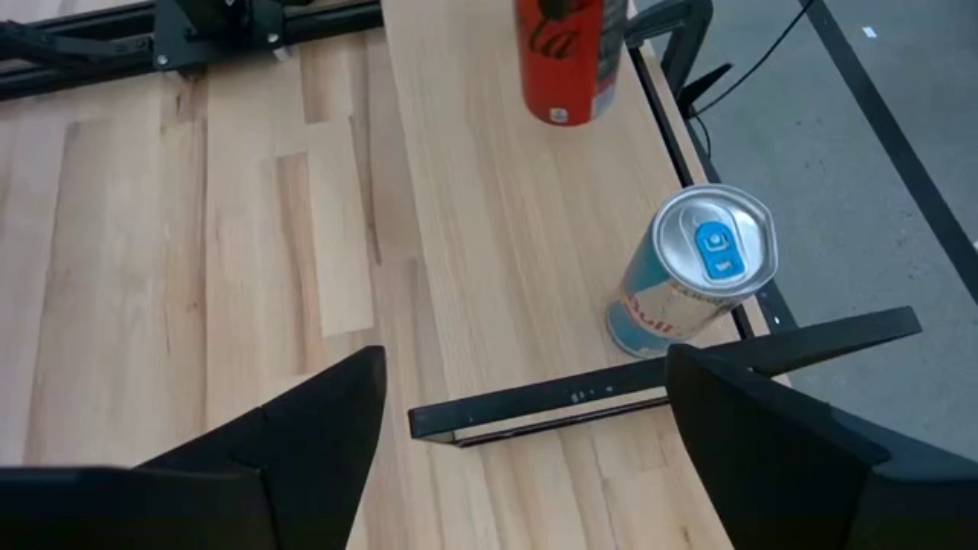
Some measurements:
**How far left or right should I steer the arm to line up with the canned beverage near (705, 260) (inches)? Return JSON. Use signs: + is left.**
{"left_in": -3.1}

**how far is the canned beverage near (705, 260) in front of gripper along the direction its pointing
Use inches. Return JSON.**
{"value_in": 3.9}

